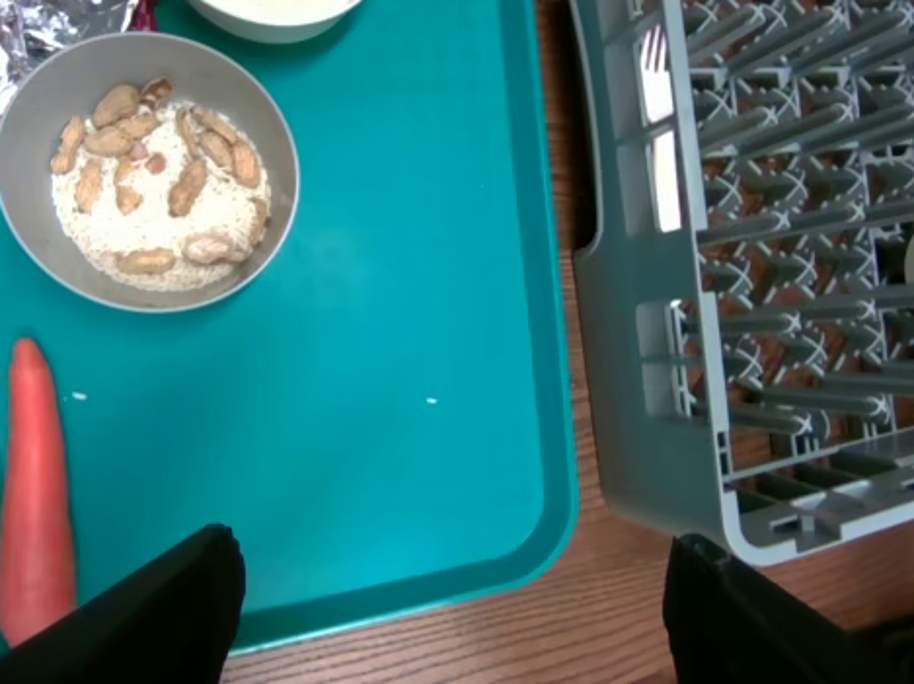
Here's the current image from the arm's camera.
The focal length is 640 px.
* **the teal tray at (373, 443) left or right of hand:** Left
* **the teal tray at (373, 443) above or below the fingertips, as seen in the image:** Above
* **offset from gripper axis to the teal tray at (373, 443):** Left by 4.4 cm and down by 13.2 cm
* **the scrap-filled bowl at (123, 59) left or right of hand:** Left
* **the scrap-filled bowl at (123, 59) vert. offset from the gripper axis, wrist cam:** Up by 6.0 cm
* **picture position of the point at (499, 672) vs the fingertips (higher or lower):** Lower
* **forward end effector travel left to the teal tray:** 21.3 cm
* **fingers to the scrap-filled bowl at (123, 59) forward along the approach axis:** 23.0 cm
